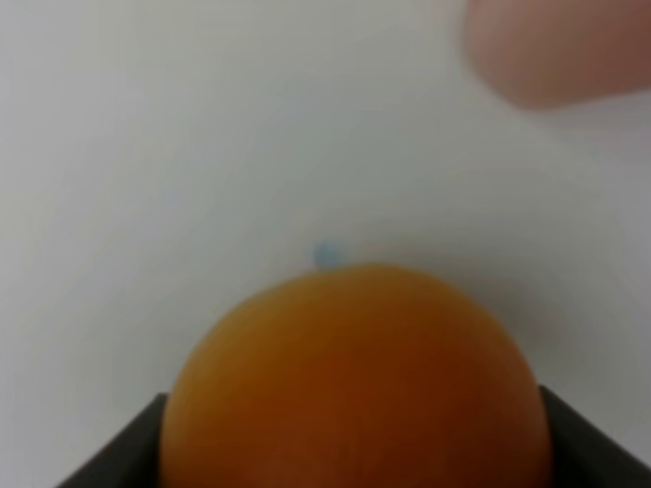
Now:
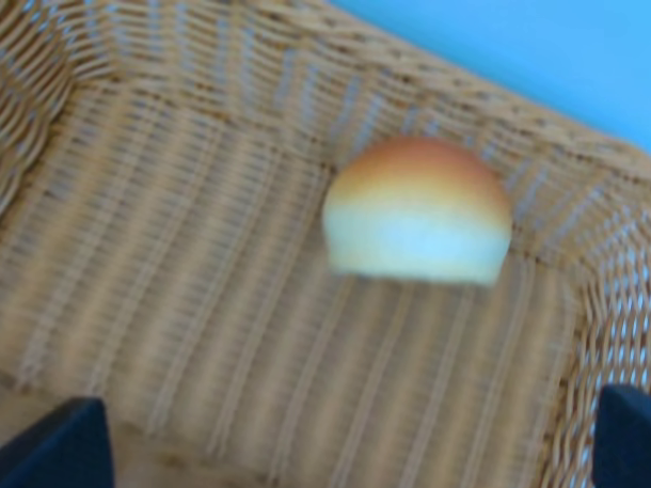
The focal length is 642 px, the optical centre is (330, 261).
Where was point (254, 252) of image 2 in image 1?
out of view
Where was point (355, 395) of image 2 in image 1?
out of view
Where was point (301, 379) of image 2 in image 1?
out of view
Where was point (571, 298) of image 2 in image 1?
out of view
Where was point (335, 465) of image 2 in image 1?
out of view
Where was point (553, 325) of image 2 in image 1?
out of view
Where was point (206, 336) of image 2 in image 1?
out of view
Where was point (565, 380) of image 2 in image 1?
out of view
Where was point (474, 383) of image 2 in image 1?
out of view
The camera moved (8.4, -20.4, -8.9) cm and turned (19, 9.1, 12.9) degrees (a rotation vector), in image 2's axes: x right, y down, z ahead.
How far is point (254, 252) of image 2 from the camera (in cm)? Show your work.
Match in image 1: out of view, so can't triangulate
Estimated depth ≈ 27.5 cm
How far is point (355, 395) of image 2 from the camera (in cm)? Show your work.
Match in image 1: out of view, so can't triangulate
Estimated depth ≈ 27.2 cm
